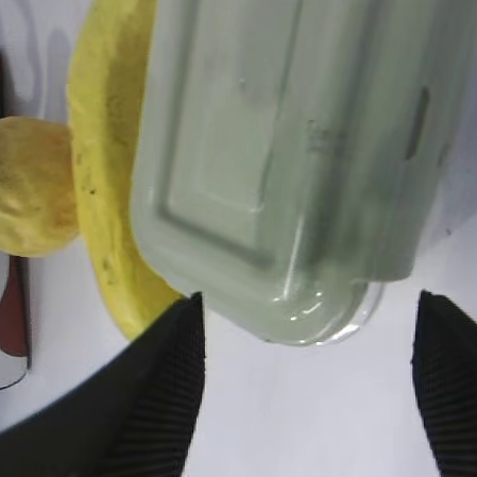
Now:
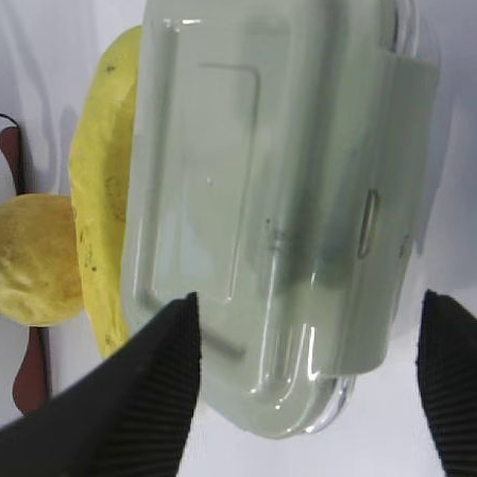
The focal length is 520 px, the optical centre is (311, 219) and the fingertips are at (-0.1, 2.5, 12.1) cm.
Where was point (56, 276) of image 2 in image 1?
[48, 201]
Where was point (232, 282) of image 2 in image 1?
[262, 190]
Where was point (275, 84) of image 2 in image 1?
out of view
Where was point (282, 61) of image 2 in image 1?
out of view
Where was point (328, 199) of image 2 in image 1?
[377, 98]
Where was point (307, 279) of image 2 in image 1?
[348, 182]
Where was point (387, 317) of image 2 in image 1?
[421, 225]
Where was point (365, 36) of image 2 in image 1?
out of view
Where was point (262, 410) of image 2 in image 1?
[286, 318]
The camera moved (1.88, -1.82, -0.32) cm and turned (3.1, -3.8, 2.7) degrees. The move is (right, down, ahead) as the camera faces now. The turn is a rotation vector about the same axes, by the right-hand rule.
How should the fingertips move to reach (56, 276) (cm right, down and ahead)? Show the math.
In image 1: (48, 201)
Lens distortion: small
With the camera's turn undone = (48, 201) rotated by (-3.1, 3.8, -2.7) degrees = (90, 241)
Parallax in y = 241 - 276 = -35 px
Pixels from centre = 241 - 219 = 22 px
Depth = (focal length * move down - pixels from centre * move ahead) / parallax = (520 * (-1.82) - 22 * (-0.32)) / (-35) = (-946.4 - (-7.04)) / (-35) = -939.36 / (-35) = 26.8 cm
Right of the camera = (x - centre x) * depth / focal length = (56 - 311) * 26.8 / 520 = -13.1 cm
Down from the camera = (y - centre y) * depth / focal length = (276 - 219) * 26.8 / 520 = 2.9 cm
From the fingertips = (right, down, depth) - fingertips = (-13.1, 2.9, 26.8) - (-0.1, 2.5, 12.1) = (-13.0, 0.4, 14.7) cm
Between the fingers? no
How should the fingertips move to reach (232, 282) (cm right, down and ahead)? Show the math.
In image 1: (262, 190)
Lens distortion: small
With the camera's turn undone = (262, 190) rotated by (-3.1, 3.8, -2.7) degrees = (296, 220)
Parallax in x = 296 - 232 = 64 px
Pixels from centre = 296 - 311 = -15 px
Depth = (focal length * move right - pixels from centre * move ahead) / parallax = (520 * 1.88 - (-15) * (-0.32)) / 64 = (977.6 - 4.8) / 64 = 972.8 / 64 = 15.2 cm
Right of the camera = (x - centre x) * depth / focal length = (232 - 311) * 15.2 / 520 = -2.3 cm
Down from the camera = (y - centre y) * depth / focal length = (282 - 219) * 15.2 / 520 = 1.8 cm
From the fingertips = (right, down, depth) - fingertips = (-2.3, 1.8, 15.2) - (-0.1, 2.5, 12.1) = (-2.2, -0.7, 3.1) cm
Between the fingers? no
